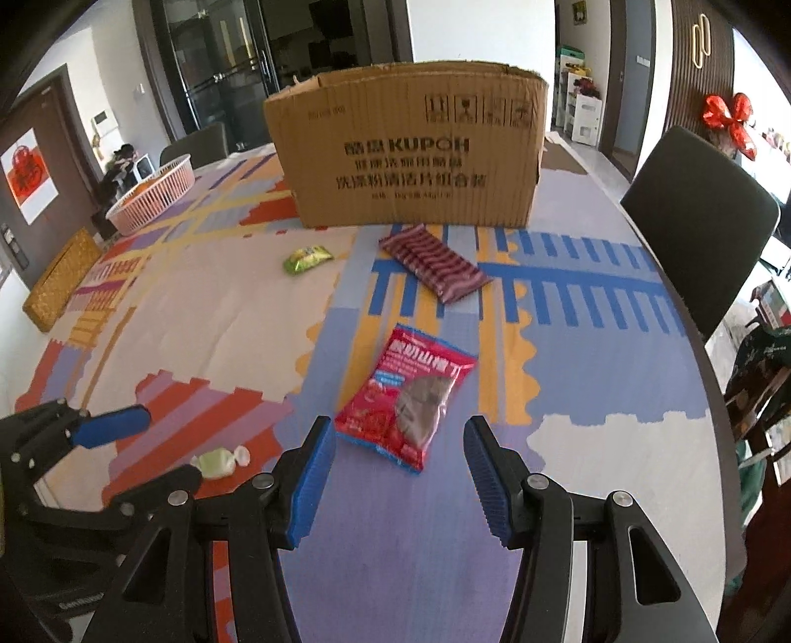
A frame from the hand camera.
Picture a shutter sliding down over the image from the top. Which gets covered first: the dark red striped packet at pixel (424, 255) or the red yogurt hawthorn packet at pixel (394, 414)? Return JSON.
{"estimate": "the dark red striped packet"}
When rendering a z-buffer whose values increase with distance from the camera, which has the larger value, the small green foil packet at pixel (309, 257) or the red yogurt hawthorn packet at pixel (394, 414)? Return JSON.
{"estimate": "the small green foil packet"}
